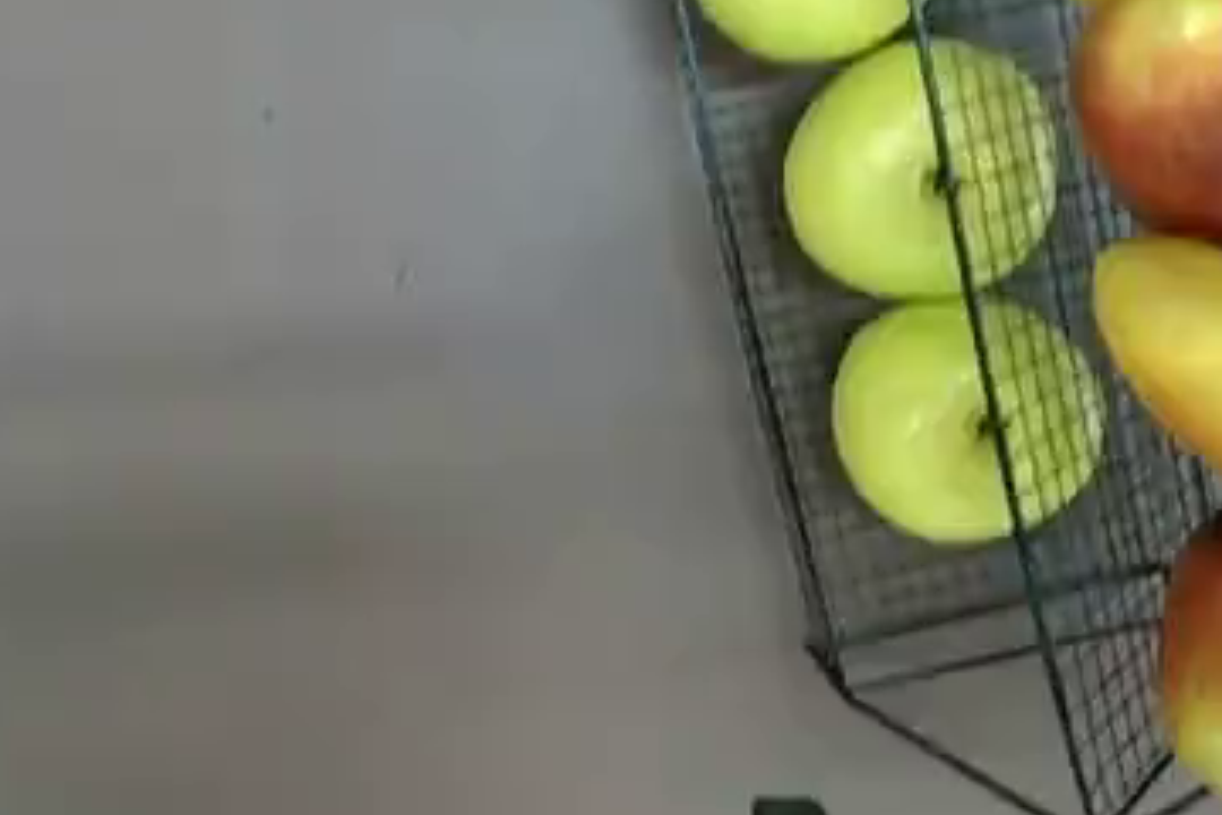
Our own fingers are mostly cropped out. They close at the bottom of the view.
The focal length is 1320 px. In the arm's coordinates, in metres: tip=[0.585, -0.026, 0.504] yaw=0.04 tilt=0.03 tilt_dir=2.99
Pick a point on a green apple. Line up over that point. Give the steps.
Green apple: at (870, 195)
Where the gripper would land: (468, 354)
Offset right in the image: about 0.166 m
Offset up in the image: about 0.073 m
Image right, in the arm's axes = (cos(yaw), sin(yaw)) = (cos(0.04), sin(0.04)) = (0.999, 0.040)
Image up, in the arm's axes = (-sin(yaw), cos(yaw)) = (-0.040, 0.999)
Move = offset right * image right + offset up * image up = 0.166 * (0.999, 0.040) + 0.073 * (-0.040, 0.999) = (0.163, 0.080) m
Target = tip + move = (0.585, -0.026) + (0.163, 0.080) = (0.748, 0.054) m
Distance to move = sqrt(0.163^2 + 0.080^2) = 0.182 m
Lined up before the move (within 0.02 m)? 0.182 >= 0.02, so no
